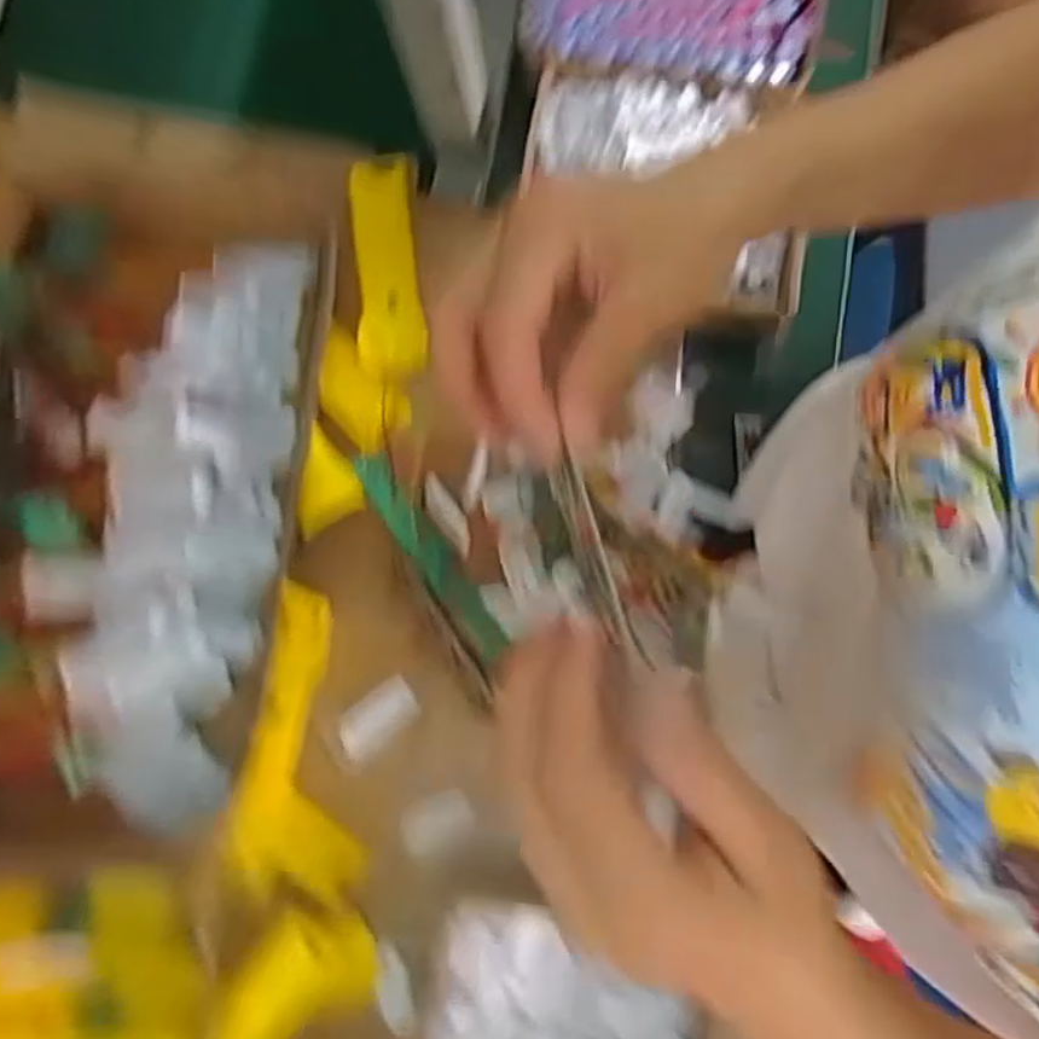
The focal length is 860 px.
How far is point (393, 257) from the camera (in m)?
0.68
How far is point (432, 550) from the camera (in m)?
0.63
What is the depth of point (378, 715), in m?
0.62
